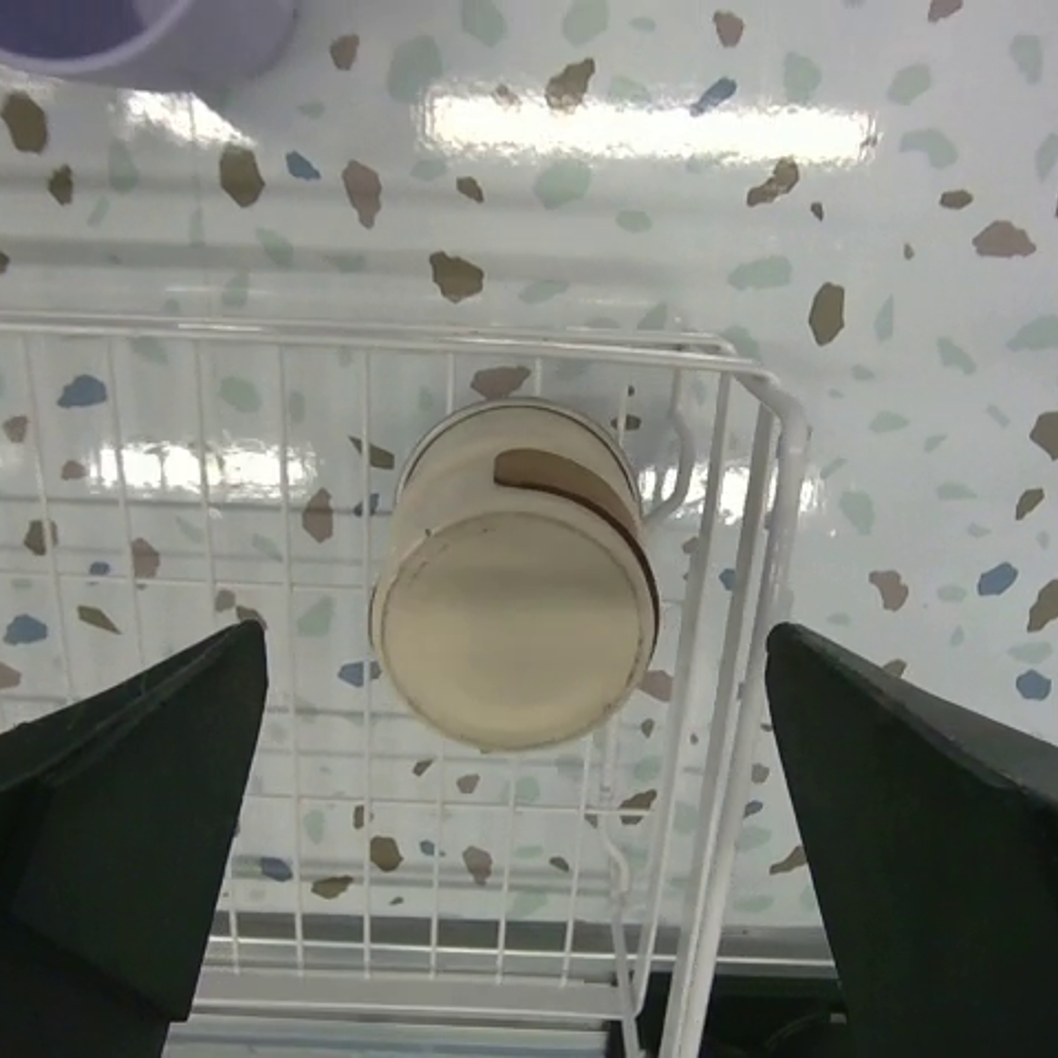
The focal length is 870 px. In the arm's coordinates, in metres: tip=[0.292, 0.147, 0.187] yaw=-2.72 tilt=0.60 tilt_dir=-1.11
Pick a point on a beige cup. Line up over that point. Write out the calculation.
Beige cup: at (516, 611)
Where the gripper would land: (521, 571)
Gap right in the image: about -0.001 m
Gap up in the image: about -0.009 m
Image right, in the arm's axes = (cos(yaw), sin(yaw)) = (cos(-2.72), sin(-2.72)) = (-0.912, -0.409)
Image up, in the arm's axes = (-sin(yaw), cos(yaw)) = (0.409, -0.912)
Move = gap right * image right + gap up * image up = -0.001 * (-0.912, -0.409) + (-0.009) * (0.409, -0.912) = (-0.003, 0.009) m
Goal = tip + move = (0.292, 0.147) + (-0.003, 0.009) = (0.289, 0.156) m
Distance to move = sqrt((-0.003)^2 + 0.009^2) = 0.009 m
Lined up already (within 0.02 m)? 0.009 < 0.02, so yes
